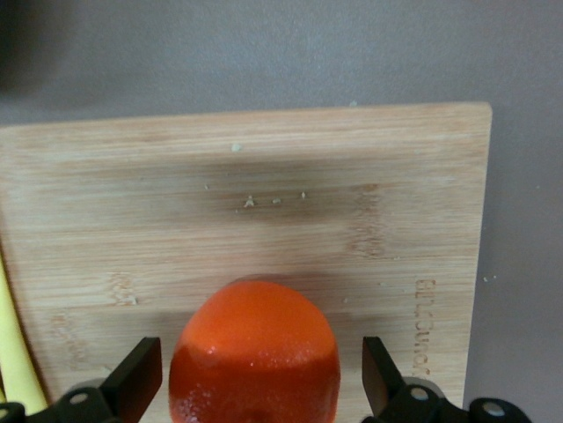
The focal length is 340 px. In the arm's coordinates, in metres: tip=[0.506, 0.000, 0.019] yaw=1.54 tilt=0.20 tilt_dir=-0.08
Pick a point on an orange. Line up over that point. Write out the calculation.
Orange: at (255, 352)
Where the gripper would land: (264, 329)
Gap right in the image ≈ 0.000 m
Gap up in the image ≈ 0.023 m, ignoring height (the point only appears below the landing spot because of the viewpoint)
Image right, in the arm's axes = (cos(yaw), sin(yaw)) = (cos(1.54), sin(1.54)) = (0.031, 1.000)
Image up, in the arm's axes = (-sin(yaw), cos(yaw)) = (-1.000, 0.031)
Move = gap right * image right + gap up * image up = 0.000 * (0.031, 1.000) + 0.023 * (-1.000, 0.031) = (-0.023, 0.001) m
New position = tip + move = (0.506, 0.000) + (-0.023, 0.001) = (0.483, 0.001) m
Distance to move = sqrt((-0.023)^2 + 0.001^2) = 0.023 m
Lined up before moving (within 0.02 m)? 0.023 >= 0.02, so no
